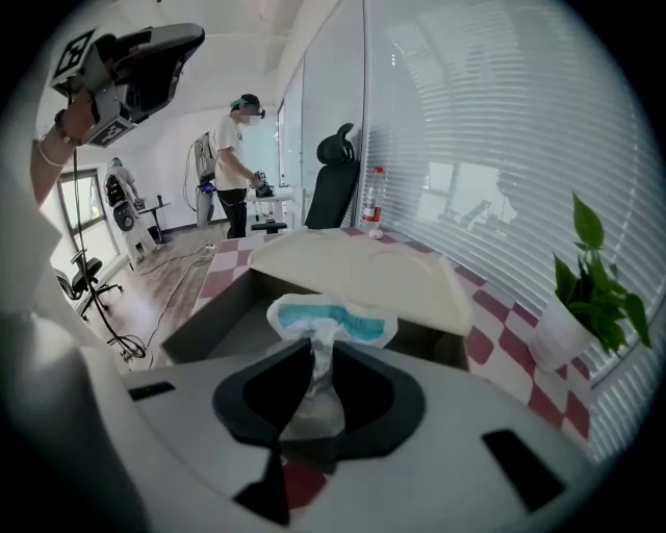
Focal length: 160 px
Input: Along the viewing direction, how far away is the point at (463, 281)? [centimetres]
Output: It's roughly 30.2 cm from the lens.
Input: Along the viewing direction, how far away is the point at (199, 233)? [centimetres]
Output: It's roughly 263.2 cm from the lens.
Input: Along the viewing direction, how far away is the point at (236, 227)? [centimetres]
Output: It's roughly 136.4 cm from the lens.
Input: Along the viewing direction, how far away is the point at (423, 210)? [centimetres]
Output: It's roughly 48.5 cm from the lens.
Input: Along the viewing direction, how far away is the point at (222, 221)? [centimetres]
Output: It's roughly 321.6 cm from the lens.
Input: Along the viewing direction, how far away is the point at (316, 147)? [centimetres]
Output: It's roughly 112.1 cm from the lens.
